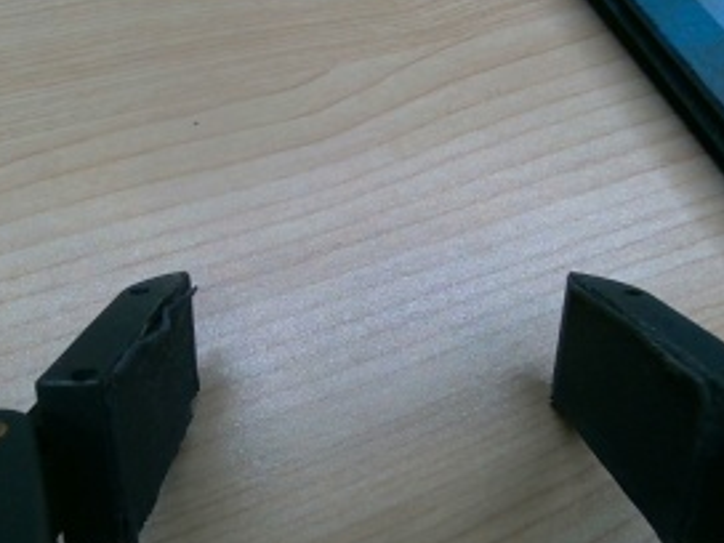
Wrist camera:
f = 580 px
* **nearer the camera, point (696,240) or point (352,1):** Point (696,240).
* **nearer the camera, point (17,400) or point (187,9):** Point (17,400).
* **nearer the camera, point (381,174) or point (286,9):** Point (381,174).
* **depth at point (344,86):** 14.5 cm.
* **distance from point (352,1) to point (344,86):** 3.4 cm.
* **point (17,400) distance from point (187,9):** 11.3 cm.
